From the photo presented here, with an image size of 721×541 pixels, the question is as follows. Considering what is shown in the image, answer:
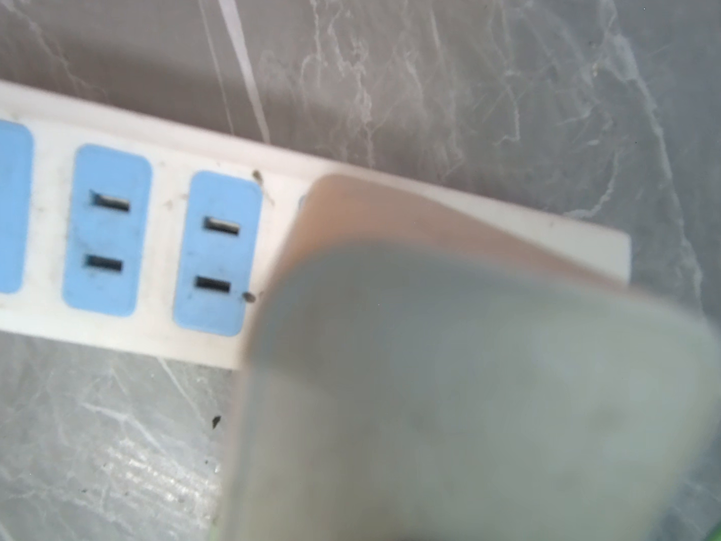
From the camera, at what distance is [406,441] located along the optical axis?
84 millimetres

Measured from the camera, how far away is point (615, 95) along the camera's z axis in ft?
0.42

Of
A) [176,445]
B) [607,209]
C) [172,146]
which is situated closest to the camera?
[172,146]

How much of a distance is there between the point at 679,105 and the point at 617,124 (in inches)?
1.01

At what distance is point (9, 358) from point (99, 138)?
0.232ft

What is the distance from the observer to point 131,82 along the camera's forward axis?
0.334 ft

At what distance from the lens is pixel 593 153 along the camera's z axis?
4.97 inches

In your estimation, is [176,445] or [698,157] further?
[698,157]

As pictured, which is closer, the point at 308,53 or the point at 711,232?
the point at 308,53

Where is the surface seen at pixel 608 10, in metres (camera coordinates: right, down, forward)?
(0.087, -0.085, 0.127)

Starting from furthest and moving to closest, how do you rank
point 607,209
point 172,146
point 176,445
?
point 607,209 > point 176,445 > point 172,146

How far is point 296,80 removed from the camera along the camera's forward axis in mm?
109

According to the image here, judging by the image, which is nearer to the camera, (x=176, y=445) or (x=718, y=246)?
(x=176, y=445)

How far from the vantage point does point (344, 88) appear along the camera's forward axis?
0.11m

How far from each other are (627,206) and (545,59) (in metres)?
0.06

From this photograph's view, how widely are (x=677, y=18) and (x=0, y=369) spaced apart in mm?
252

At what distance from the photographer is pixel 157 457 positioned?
0.10 meters

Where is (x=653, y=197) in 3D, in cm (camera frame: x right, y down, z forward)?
(10.6, -2.5, 13.0)

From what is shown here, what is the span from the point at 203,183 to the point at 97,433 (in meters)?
0.08

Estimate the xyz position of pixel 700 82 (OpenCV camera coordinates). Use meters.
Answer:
(0.124, -0.064, 0.133)

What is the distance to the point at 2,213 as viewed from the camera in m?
0.08

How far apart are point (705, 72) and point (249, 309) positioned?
17.9 centimetres

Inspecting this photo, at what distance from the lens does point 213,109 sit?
10.6cm
